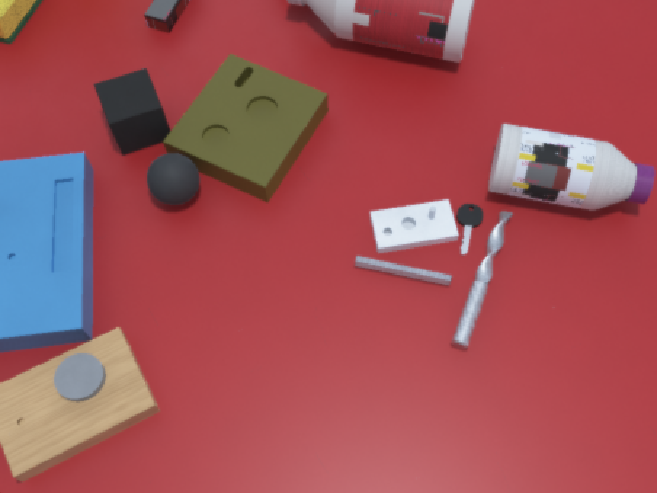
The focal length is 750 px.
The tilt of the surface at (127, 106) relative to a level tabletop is 0°.
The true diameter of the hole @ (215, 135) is 0.8 in.
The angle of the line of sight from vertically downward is 28°.
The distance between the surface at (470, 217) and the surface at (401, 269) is 2.9 in.
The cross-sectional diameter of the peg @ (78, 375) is 1.3 in.
